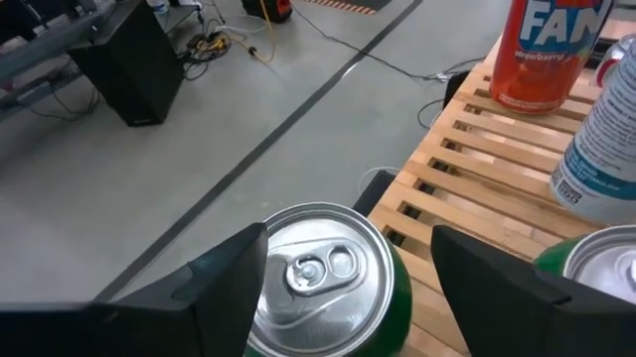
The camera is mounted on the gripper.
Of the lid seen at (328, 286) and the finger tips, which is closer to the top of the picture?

The finger tips are closer to the top edge than the lid seen at (328, 286).

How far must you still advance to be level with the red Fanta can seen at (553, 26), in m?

Still 0.156 m.

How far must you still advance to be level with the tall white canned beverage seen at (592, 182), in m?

Still 0.090 m.

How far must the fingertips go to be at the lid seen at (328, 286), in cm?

About 1.9 cm from the lid seen at (328, 286).

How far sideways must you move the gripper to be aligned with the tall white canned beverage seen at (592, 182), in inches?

Roughly 6.2 in right for the tall white canned beverage seen at (592, 182).

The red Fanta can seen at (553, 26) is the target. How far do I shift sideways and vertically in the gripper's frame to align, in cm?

The sideways and vertical offset from the gripper's axis to the red Fanta can seen at (553, 26) is 15.5 cm right and 8.2 cm up.

